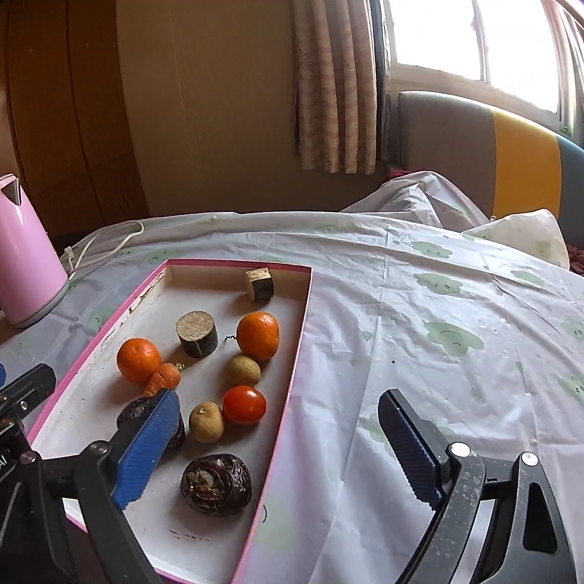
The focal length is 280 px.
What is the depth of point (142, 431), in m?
0.08
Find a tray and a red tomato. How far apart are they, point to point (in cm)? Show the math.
Tray: pixel (77, 412), depth ≈ 18.7 cm
Red tomato: pixel (244, 404), depth ≈ 17.6 cm
Difference in the image plane ≈ 15.9 cm
Depth difference = 18.7 − 17.6 = 1.1 cm
Distance = √(difference in the image plane² + depth difference²) = √(15.9² + 1.1²) = 15.9 cm
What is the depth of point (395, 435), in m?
0.09
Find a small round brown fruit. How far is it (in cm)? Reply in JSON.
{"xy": [206, 424], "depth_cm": 16.5}
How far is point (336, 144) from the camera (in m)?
0.88
